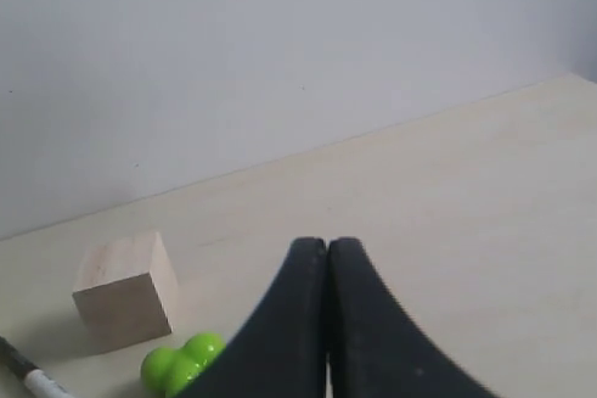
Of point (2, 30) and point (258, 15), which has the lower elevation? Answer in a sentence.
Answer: The one that's lower is point (258, 15).
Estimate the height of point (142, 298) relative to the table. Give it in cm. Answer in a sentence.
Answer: Point (142, 298) is 3.8 cm above the table.
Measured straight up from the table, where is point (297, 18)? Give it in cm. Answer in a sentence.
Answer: Measured up from the table, point (297, 18) is at 15.9 cm.
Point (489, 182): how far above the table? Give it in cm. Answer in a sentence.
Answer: Relative to the table, the height of point (489, 182) is 0.0 cm.
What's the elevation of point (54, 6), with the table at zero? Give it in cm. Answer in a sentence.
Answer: Relative to the table, the height of point (54, 6) is 23.4 cm.
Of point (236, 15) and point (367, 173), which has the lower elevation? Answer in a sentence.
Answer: The one that's lower is point (367, 173).
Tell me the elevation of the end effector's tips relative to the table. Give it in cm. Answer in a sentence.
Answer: The tool tip's height over the table is 22.9 cm.
